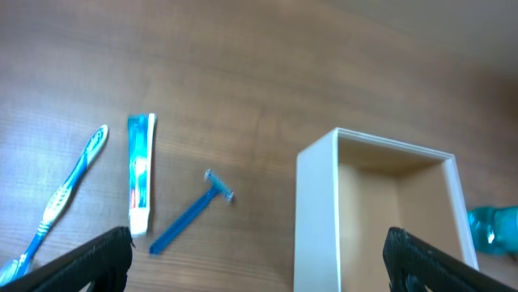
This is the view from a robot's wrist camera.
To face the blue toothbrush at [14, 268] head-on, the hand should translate 228 millimetres to the left and 138 millimetres down.
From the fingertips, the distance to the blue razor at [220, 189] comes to 245 millimetres.
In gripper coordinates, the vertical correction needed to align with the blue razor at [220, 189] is 123 millimetres down.
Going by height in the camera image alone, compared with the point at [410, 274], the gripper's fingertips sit higher.
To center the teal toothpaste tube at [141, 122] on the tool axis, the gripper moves 149 millimetres to the left and 46 millimetres down.
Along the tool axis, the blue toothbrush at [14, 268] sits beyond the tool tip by 98 millimetres.
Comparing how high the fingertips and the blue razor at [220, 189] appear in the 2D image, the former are lower.
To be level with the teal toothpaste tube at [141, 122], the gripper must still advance 238 millimetres.
